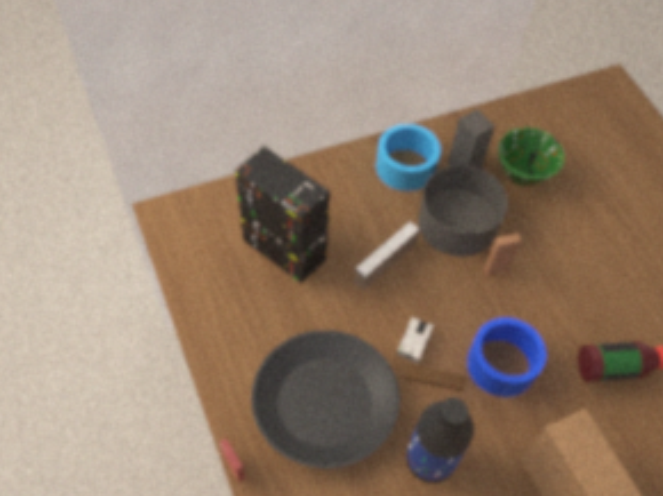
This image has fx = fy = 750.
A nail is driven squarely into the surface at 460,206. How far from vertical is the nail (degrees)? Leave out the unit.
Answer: 0
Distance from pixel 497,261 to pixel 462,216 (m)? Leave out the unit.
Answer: 0.11
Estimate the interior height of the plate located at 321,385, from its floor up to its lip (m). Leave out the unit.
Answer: 0.02
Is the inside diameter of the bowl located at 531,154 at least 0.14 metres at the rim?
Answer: no
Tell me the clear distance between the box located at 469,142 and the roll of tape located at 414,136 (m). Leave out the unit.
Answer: 0.02
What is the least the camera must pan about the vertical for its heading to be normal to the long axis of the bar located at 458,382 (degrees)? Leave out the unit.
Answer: 12
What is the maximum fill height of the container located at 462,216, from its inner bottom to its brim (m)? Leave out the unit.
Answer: 0.05
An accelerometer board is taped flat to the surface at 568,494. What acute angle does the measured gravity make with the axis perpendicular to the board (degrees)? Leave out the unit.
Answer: 90
